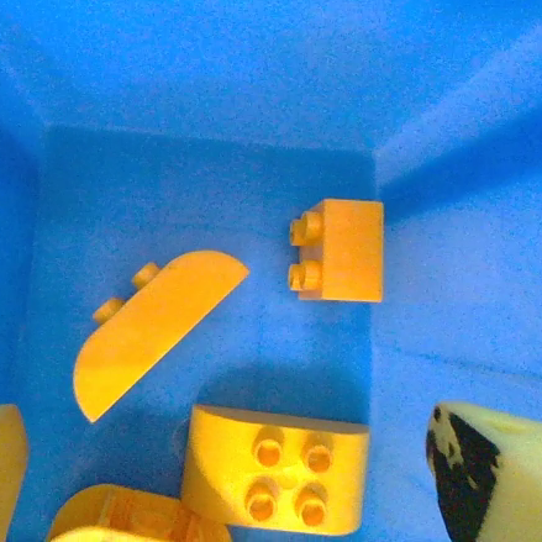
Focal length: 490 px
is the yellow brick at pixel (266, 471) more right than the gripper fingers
yes

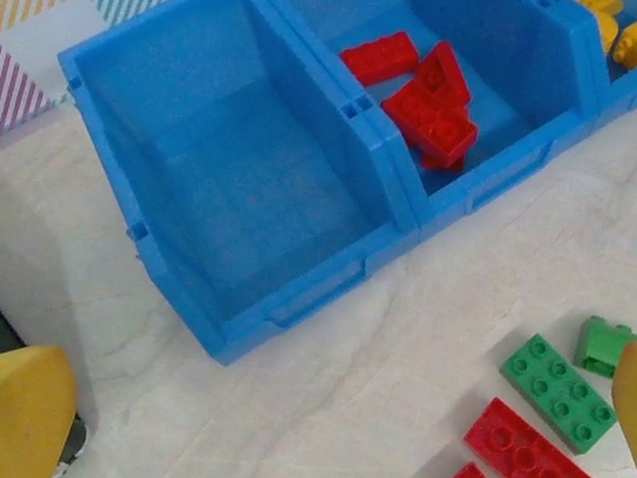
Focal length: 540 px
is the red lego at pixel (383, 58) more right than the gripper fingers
yes

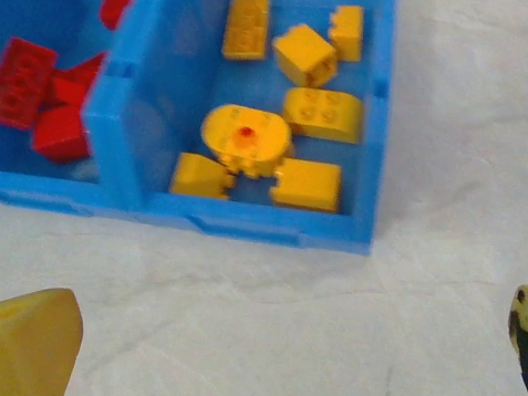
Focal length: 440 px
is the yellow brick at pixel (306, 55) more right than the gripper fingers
yes

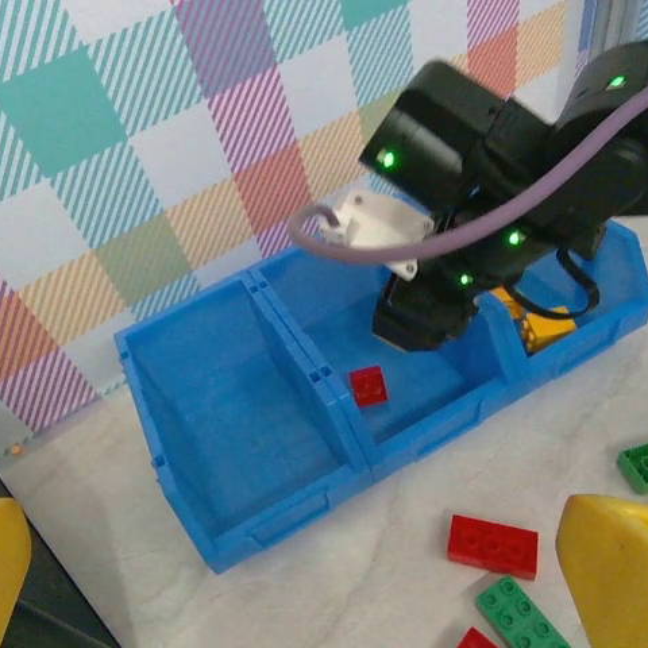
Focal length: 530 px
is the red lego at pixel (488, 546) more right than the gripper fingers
yes

